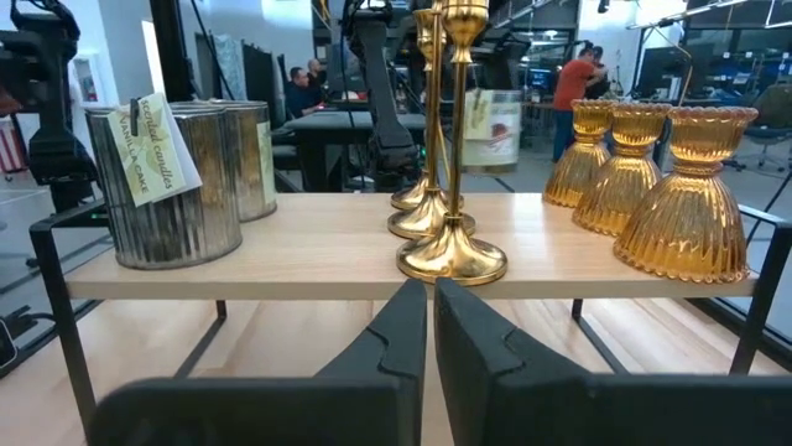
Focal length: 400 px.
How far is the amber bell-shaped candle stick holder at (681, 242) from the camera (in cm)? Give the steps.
Actual size ~ 9.8 cm
Edges: (680, 279), (689, 107)
Size in pixels = sqrt((689 - 680)**2 + (279 - 107)**2) = 172 px
Depth = focal length * actual size / size in pixels = 400 * 9.8 / 172 = 22.8 cm
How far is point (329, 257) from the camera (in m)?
0.259
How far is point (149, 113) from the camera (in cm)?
21.7
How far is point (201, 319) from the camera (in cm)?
45.6
